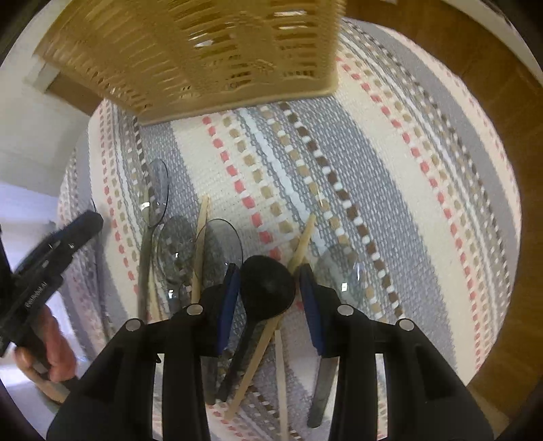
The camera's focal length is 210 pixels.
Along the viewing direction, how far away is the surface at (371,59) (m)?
around 0.128 m
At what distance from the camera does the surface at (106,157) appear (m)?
around 0.168 m
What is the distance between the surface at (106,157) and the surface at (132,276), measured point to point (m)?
around 0.132 m
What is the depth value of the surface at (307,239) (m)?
around 0.128 m
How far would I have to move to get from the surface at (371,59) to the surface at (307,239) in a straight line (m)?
around 0.169 m
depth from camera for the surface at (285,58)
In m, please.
around 0.097 m
